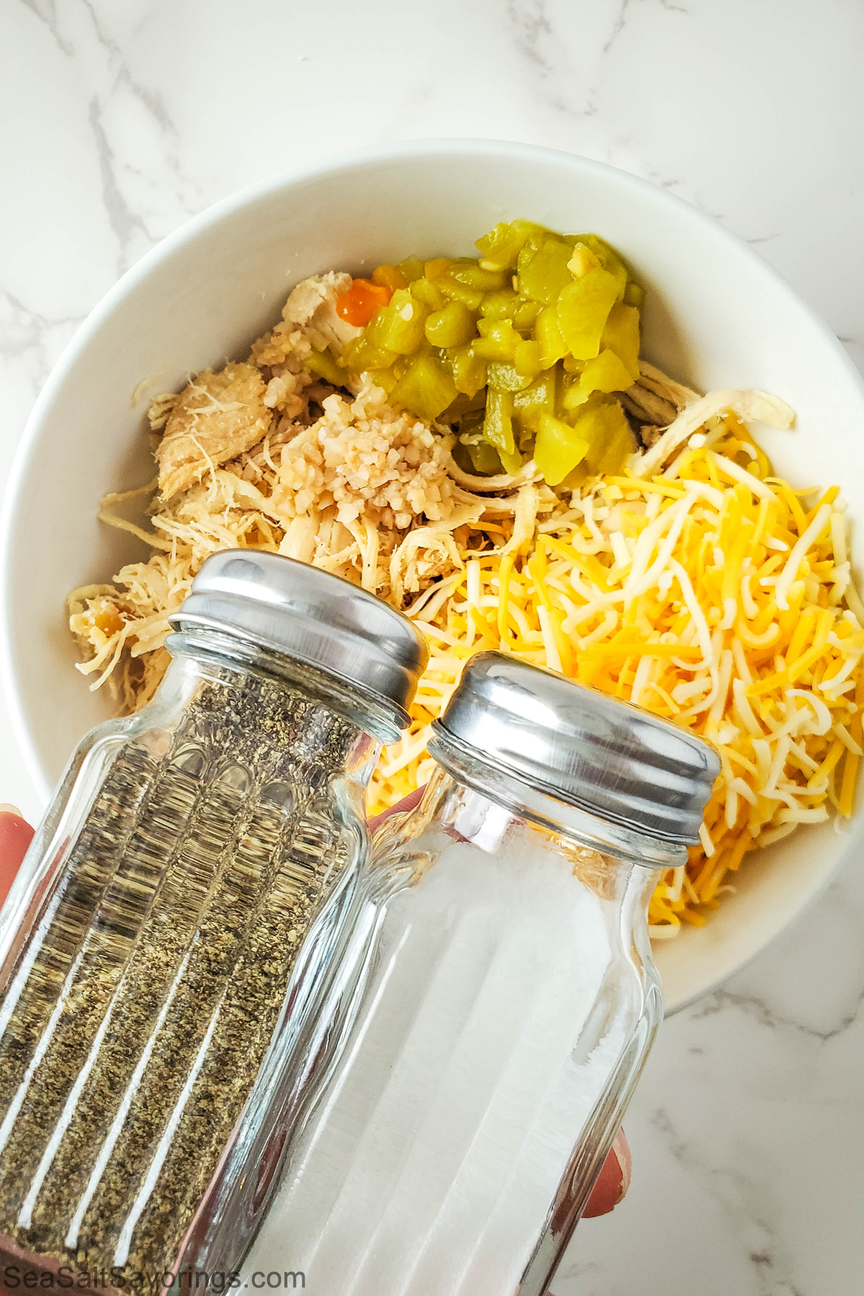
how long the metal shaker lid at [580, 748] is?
Around 0.041 m, longest side.
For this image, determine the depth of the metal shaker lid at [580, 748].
Estimated at 0.183 m.
